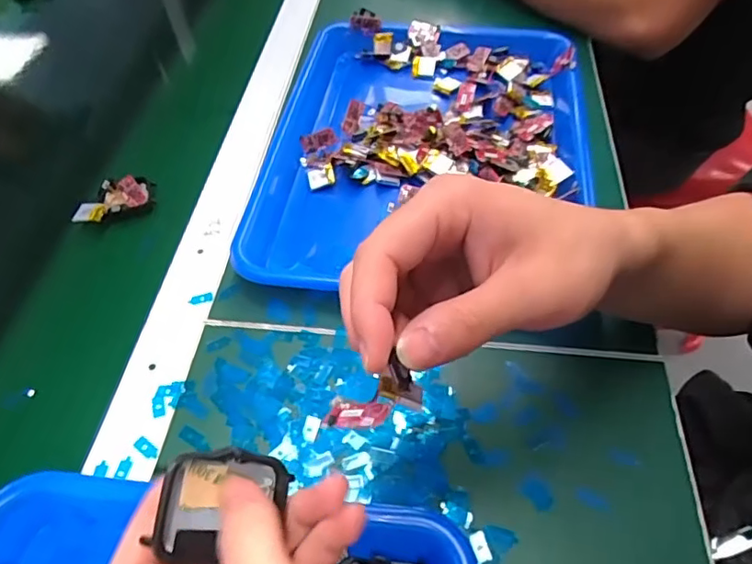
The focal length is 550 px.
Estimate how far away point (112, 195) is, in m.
0.439
